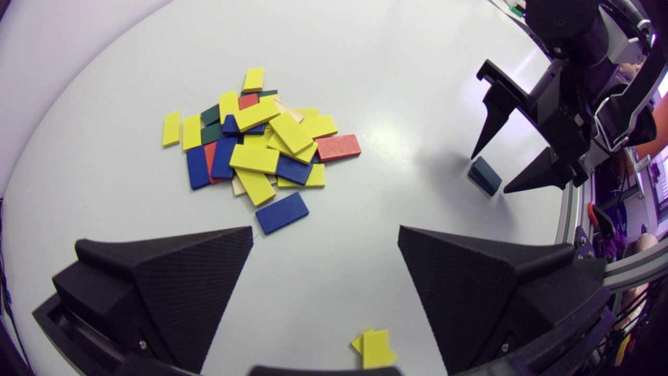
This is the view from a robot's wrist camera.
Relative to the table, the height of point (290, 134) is two centimetres.
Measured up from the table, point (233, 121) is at two centimetres.
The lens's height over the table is twenty centimetres.
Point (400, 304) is zero centimetres above the table.
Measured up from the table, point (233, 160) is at two centimetres.
